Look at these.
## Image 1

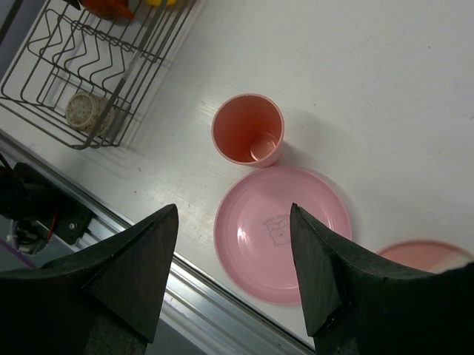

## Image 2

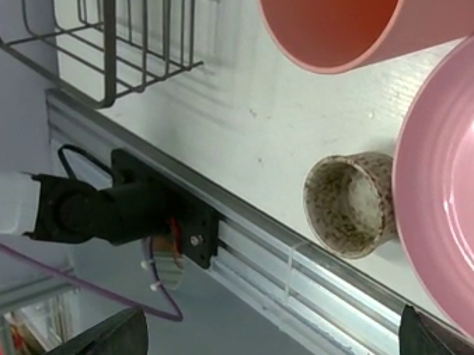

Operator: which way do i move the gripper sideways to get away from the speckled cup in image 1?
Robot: right
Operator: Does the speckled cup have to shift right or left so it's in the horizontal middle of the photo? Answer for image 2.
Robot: left
